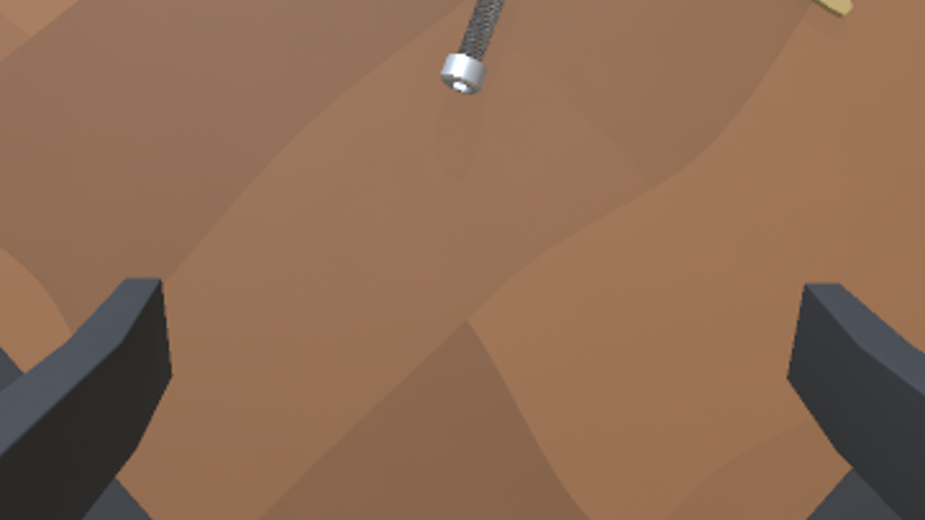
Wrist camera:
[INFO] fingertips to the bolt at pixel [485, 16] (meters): 0.076
